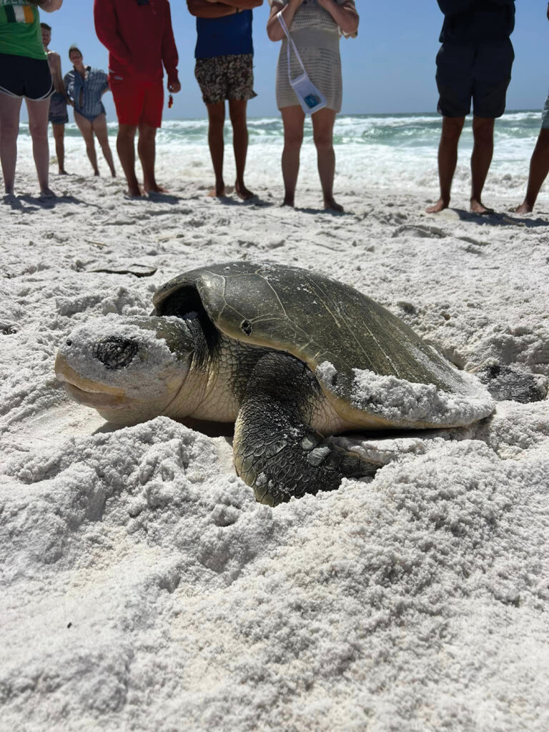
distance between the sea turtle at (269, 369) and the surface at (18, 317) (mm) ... 625
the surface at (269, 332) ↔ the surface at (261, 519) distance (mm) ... 320
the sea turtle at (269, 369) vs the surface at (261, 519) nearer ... surface at (261, 519)
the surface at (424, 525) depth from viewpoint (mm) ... 792
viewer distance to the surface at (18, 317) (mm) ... 1391
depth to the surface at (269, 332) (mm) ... 1035
